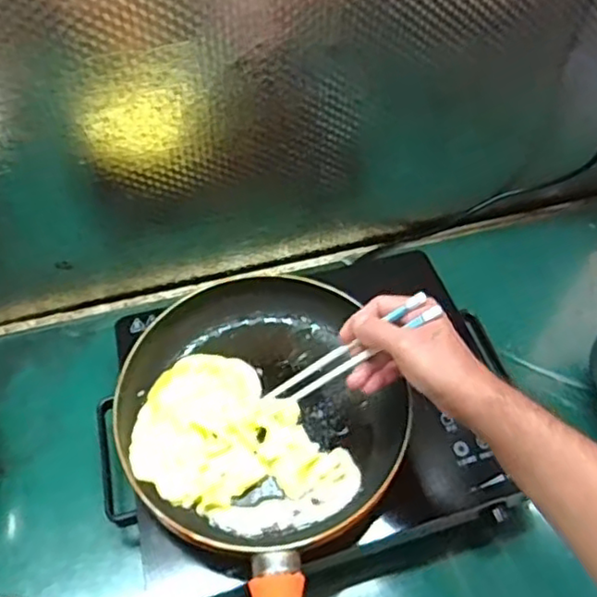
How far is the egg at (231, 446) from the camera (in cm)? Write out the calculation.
Edge pixels: (153, 383), (332, 517)
Real span ~ 21.5 cm
Apparent span = sqrt((332 - 153)**2 + (517 - 383)**2) = 224 px
Focal length ~ 630 px
Depth = focal length * real span / apparent span = 630 * 21.5 / 224 = 60.5 cm
